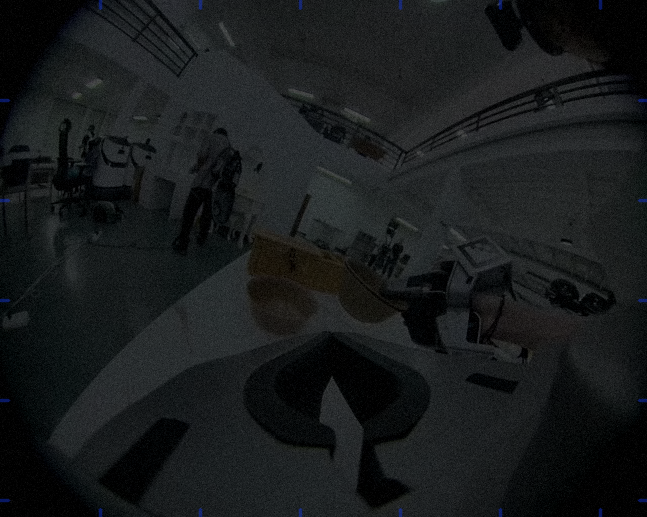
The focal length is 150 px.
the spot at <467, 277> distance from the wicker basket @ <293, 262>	0.32m
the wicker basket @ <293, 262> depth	0.35m
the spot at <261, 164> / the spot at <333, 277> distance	2.70m
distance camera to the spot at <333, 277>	0.41m
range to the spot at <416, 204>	4.17m
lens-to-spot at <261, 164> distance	2.23m
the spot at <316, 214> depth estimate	5.13m
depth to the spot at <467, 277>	0.15m
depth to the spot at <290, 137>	2.17m
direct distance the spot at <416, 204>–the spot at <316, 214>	3.22m
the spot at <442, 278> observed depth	0.18m
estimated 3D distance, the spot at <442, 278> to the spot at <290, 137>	2.99m
